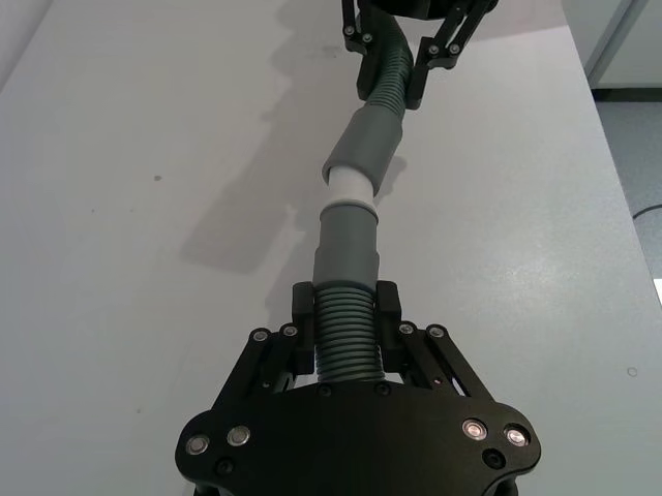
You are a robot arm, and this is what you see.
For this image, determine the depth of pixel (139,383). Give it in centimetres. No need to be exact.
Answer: 20 cm
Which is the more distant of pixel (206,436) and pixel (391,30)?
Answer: pixel (391,30)
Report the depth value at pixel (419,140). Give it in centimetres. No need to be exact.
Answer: 30 cm
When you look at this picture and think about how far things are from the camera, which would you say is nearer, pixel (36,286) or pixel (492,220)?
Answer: pixel (36,286)
